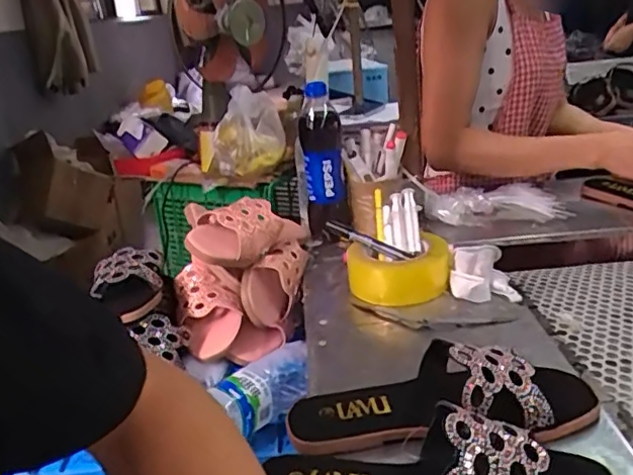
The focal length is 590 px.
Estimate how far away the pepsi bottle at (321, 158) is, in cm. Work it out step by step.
Edge pixels: (311, 80), (321, 234)
Physical size: about 22.7 cm
Size in pixels = sqrt((321 - 311)^2 + (234 - 80)^2) = 154 px
Depth = focal length * physical size / size in pixels = 590 * 22.7 / 154 = 87.0 cm
